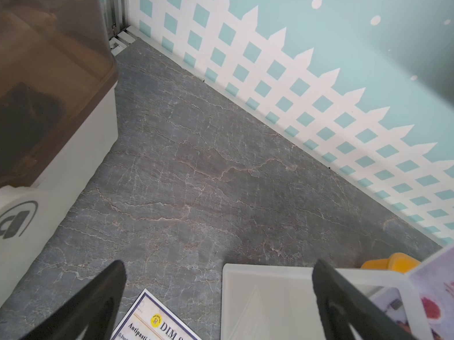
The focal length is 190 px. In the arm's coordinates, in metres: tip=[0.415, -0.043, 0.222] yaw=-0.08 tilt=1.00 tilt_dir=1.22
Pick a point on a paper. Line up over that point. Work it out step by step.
Paper: at (150, 322)
Where the gripper would land: (160, 270)
Gap right in the picture: about -0.006 m
Gap up in the picture: about -0.055 m
Picture right, in the arm's axes = (cos(yaw), sin(yaw)) = (cos(-0.08), sin(-0.08)) = (0.997, -0.080)
Picture up, in the arm's axes = (-sin(yaw), cos(yaw)) = (0.080, 0.997)
Move = gap right * picture right + gap up * picture up = -0.006 * (0.997, -0.080) + (-0.055) * (0.080, 0.997) = (-0.010, -0.054) m
Target = tip + move = (0.415, -0.043) + (-0.010, -0.054) = (0.405, -0.097) m
Distance to move = sqrt((-0.010)^2 + (-0.054)^2) = 0.055 m
Lined up before moving (within 0.02 m)? 0.055 >= 0.02, so no
